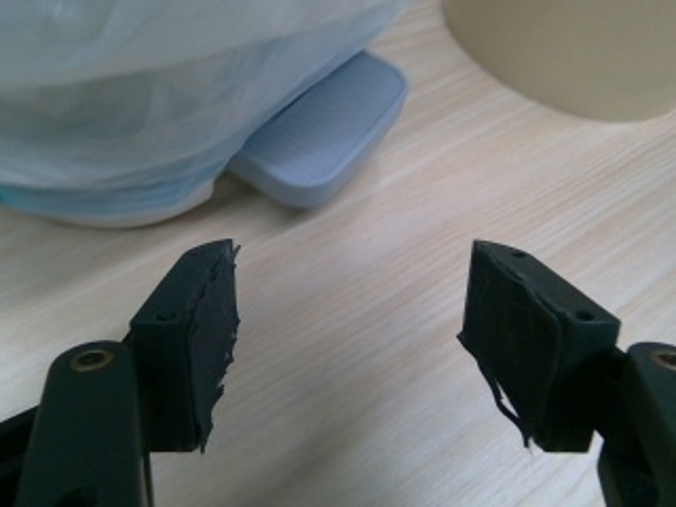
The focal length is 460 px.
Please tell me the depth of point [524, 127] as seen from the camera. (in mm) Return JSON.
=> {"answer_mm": 208}
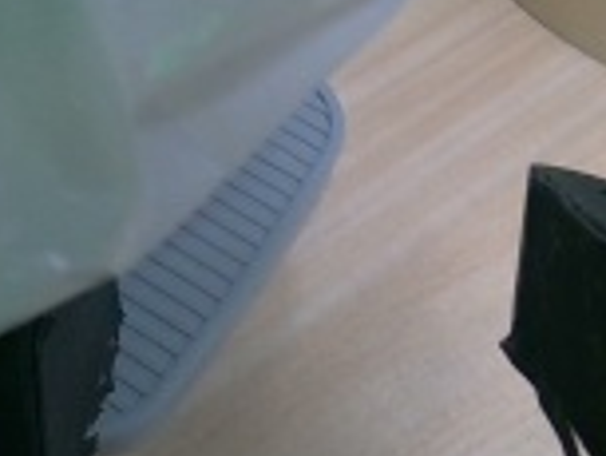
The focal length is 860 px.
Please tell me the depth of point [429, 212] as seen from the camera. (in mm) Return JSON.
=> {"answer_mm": 163}
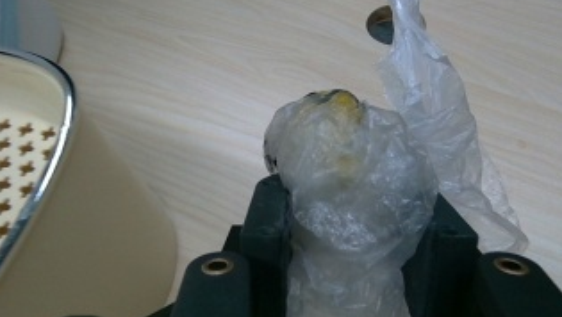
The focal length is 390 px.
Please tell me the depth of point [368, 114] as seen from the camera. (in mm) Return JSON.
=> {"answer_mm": 88}
